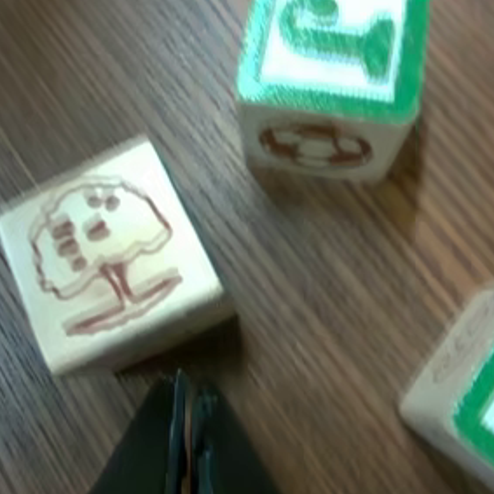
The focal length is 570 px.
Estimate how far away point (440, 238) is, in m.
0.113
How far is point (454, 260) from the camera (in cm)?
11.1
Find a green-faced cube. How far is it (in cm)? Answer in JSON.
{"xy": [334, 46], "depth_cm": 9.5}
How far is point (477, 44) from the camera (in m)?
0.123
